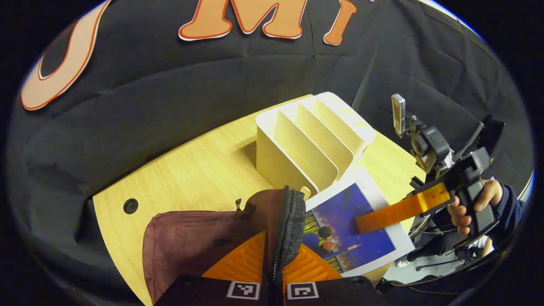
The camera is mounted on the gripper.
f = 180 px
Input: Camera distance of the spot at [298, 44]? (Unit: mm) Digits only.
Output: 493
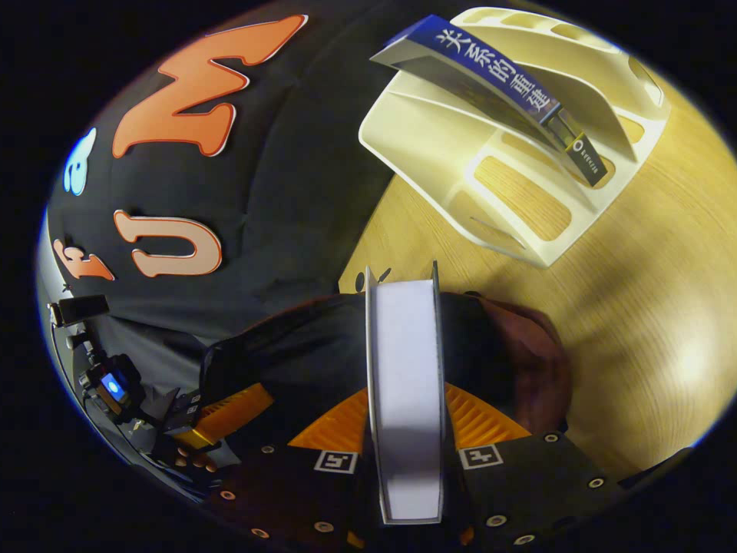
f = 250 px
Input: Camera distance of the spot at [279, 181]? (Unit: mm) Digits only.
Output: 428
